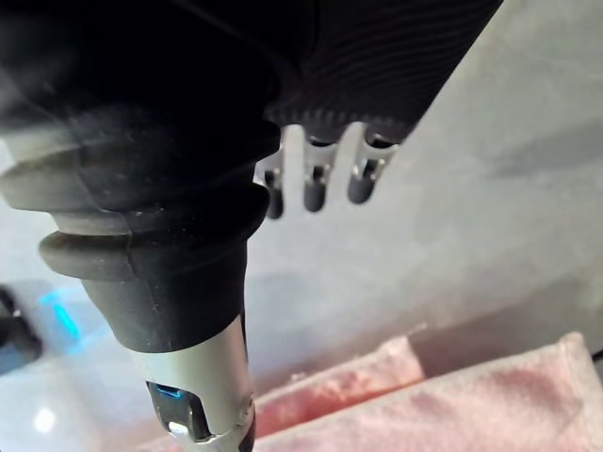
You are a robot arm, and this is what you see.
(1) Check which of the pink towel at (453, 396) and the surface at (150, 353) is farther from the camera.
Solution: pink towel at (453, 396)
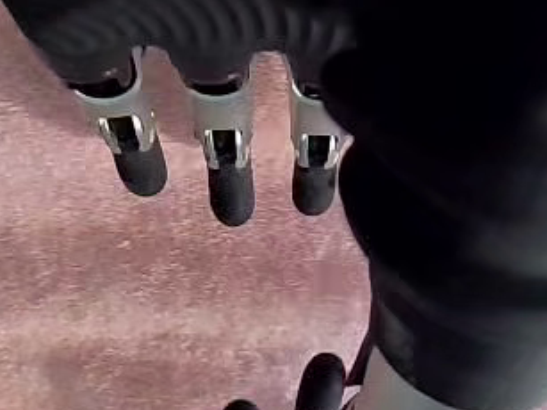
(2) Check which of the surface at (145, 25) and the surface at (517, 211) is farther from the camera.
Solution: surface at (145, 25)
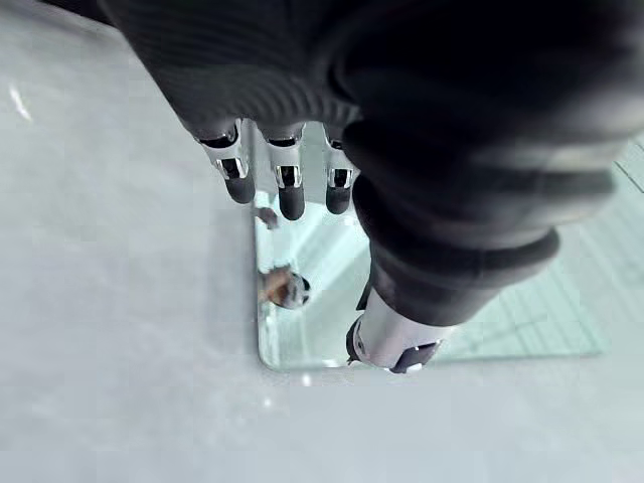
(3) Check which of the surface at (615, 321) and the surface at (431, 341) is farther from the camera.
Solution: surface at (615, 321)
